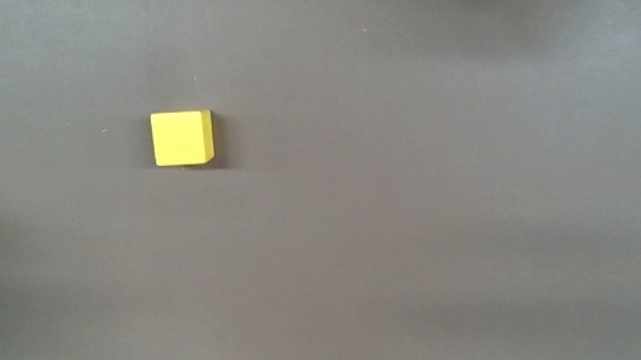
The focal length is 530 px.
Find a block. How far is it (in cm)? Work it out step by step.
Position in the image: (182, 137)
Edge pixels: (152, 140), (212, 135)
Size in the image = sqrt((212 - 152)^2 + (140 - 135)^2) = 60 px
True size: about 5.7 cm
Depth = focal length * true size / size in the image = 530 * 5.7 / 60 = 50.4 cm
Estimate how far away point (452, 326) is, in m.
0.59
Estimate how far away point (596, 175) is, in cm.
53.6
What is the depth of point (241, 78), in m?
0.53
